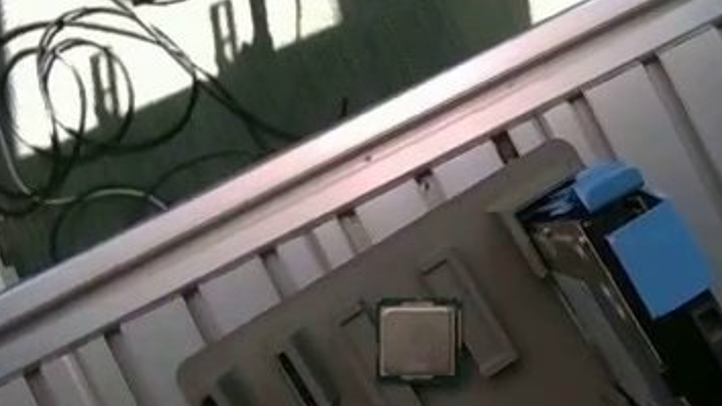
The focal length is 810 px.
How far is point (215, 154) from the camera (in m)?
1.209
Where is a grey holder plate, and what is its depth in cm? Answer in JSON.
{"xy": [296, 362], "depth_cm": 33.9}
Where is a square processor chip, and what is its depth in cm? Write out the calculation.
Pixel: (417, 339)
Endpoints: (378, 341), (461, 341)
Size in pixels = 461 - 378 = 83 px
True size: about 3.6 cm
Distance from the camera = focal length * true size / size in pixels = 810 * 3.6 / 83 = 35.1 cm
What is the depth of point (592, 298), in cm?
26.8
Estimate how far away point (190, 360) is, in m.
0.362
